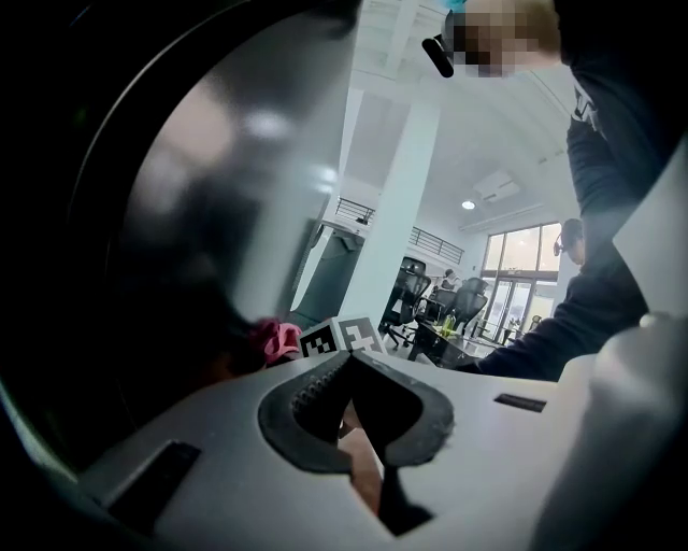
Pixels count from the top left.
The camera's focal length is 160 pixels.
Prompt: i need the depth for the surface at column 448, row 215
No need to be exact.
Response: approximately 6.4 m

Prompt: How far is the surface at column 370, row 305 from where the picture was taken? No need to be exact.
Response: approximately 0.9 m

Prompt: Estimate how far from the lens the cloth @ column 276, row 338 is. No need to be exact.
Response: approximately 0.2 m

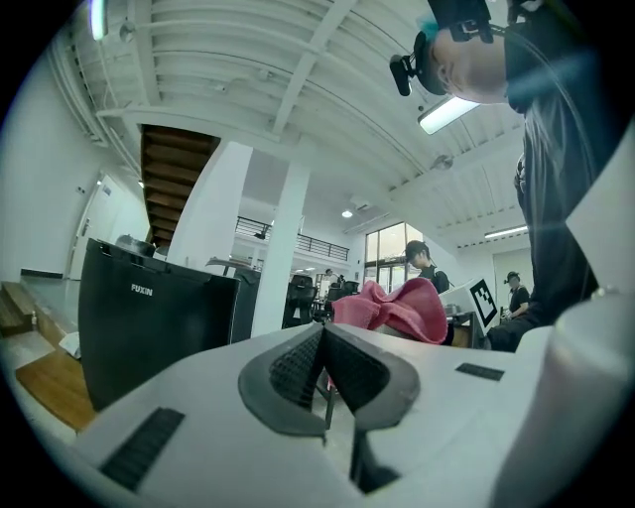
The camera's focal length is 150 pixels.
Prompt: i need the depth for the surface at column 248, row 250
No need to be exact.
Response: approximately 6.5 m

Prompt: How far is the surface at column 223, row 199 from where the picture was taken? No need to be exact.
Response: approximately 2.1 m

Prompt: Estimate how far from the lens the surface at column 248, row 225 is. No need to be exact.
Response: approximately 6.5 m

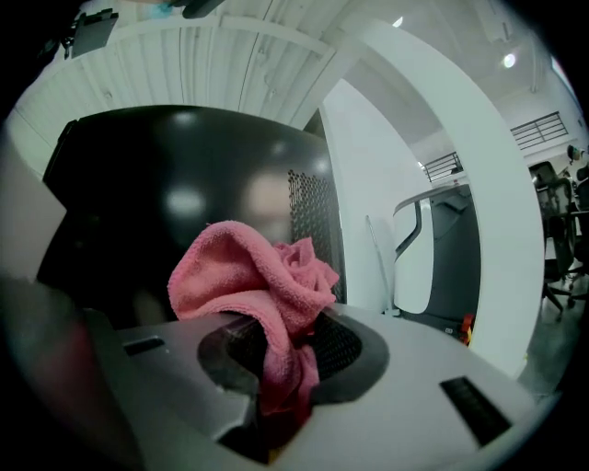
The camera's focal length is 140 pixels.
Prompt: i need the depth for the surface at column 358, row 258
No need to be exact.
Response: approximately 1.0 m

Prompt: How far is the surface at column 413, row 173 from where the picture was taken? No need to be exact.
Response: approximately 2.1 m

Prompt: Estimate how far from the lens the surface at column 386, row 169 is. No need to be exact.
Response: approximately 1.5 m

